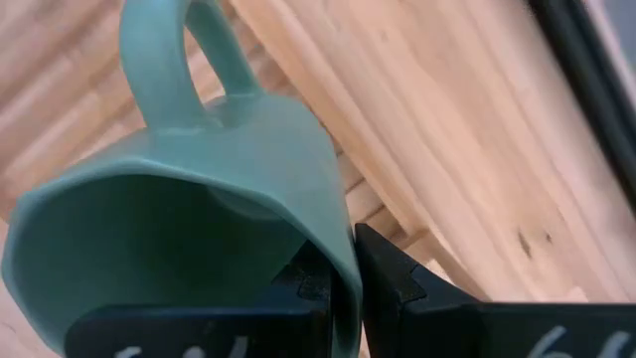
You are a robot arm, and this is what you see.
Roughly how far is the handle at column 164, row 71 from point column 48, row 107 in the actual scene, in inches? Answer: 8.8 in
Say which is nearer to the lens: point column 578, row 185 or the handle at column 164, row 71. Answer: the handle at column 164, row 71
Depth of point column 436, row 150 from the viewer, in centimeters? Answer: 24.0 cm
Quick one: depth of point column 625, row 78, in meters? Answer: 0.212 m
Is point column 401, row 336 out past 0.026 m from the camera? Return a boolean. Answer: true
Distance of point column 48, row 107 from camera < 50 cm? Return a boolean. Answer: true
